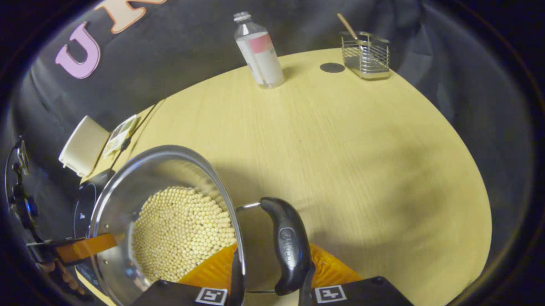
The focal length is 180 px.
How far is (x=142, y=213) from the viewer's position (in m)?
0.22

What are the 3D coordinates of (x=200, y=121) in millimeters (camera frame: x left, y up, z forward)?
(145, 75, 336)

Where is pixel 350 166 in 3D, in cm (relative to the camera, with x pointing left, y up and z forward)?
(-9.5, -1.7, 20.0)

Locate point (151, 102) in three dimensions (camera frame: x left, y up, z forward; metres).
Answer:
(0.413, 0.210, 0.484)

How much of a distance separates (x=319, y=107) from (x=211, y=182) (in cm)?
20.7

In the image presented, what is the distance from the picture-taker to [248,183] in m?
0.22

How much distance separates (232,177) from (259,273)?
0.470ft

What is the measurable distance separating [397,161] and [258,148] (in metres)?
0.19

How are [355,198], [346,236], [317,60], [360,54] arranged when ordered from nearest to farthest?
1. [346,236]
2. [355,198]
3. [360,54]
4. [317,60]

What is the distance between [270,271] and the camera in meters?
0.14

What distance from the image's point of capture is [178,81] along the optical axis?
1.473ft

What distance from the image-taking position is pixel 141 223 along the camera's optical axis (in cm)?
21.1

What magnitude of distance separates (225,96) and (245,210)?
291mm

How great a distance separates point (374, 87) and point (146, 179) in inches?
16.76

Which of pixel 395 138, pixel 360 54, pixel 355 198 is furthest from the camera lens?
pixel 360 54

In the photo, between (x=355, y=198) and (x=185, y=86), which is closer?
(x=355, y=198)

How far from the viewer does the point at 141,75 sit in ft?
1.27

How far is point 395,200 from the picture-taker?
0.522 feet

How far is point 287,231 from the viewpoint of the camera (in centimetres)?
10.4

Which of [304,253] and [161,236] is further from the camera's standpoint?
[161,236]

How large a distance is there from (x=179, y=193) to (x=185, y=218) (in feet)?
0.14

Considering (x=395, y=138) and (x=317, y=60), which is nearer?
(x=395, y=138)

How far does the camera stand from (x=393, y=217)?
149 mm
